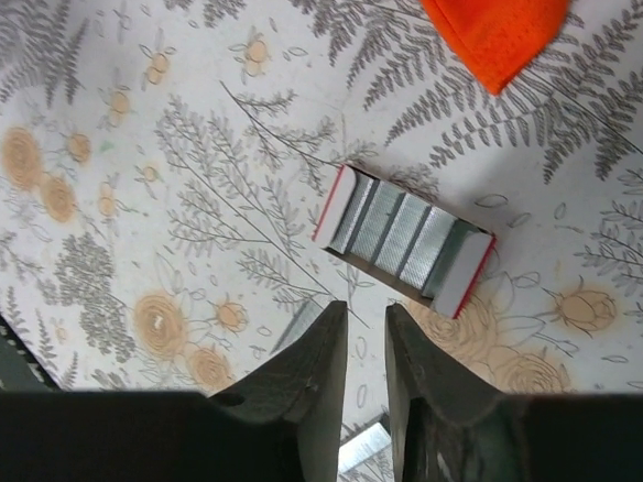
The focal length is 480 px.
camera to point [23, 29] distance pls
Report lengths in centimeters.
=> approx. 30.4 cm
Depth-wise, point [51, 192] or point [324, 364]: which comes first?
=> point [324, 364]
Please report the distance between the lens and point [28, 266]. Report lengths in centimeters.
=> approx. 34.0 cm
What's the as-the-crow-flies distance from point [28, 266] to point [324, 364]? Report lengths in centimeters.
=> approx. 31.6 cm
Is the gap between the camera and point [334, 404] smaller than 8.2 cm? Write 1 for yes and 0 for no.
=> 0
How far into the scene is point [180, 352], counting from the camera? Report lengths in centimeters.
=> approx. 28.2 cm
